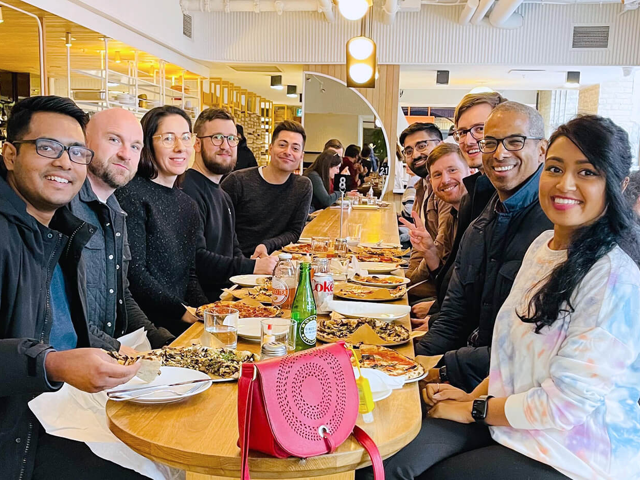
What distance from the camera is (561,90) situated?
16039 mm

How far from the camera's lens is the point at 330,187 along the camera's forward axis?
817 centimetres

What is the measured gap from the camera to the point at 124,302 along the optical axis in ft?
8.42

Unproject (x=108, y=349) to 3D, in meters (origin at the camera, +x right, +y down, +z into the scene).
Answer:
(-0.73, 0.38, 2.17)

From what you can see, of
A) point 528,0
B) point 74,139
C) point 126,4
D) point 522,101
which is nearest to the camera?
point 74,139

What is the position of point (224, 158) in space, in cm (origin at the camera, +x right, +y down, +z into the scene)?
(-59, -50, 388)

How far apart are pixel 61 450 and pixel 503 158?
1.80 metres

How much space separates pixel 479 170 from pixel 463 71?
27.5 ft

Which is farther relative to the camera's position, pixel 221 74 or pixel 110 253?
pixel 221 74

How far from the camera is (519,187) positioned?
2.40 meters

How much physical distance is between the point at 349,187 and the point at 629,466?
8668 millimetres

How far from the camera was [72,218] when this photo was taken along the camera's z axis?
1.91 metres

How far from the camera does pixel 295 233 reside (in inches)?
189

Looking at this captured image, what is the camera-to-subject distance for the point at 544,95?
1708 cm

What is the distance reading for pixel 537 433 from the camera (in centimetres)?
173

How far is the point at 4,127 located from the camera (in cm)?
1145

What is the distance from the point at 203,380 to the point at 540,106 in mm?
17409

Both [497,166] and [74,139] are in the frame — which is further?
[497,166]

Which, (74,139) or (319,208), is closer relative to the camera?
(74,139)

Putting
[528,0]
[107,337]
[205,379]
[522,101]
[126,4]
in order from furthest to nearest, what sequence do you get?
1. [522,101]
2. [528,0]
3. [126,4]
4. [107,337]
5. [205,379]

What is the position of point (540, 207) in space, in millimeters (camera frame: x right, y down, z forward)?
(780, -114, 2253)

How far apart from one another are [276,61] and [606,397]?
9.64 meters

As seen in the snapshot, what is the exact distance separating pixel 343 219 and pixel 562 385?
4.29 m
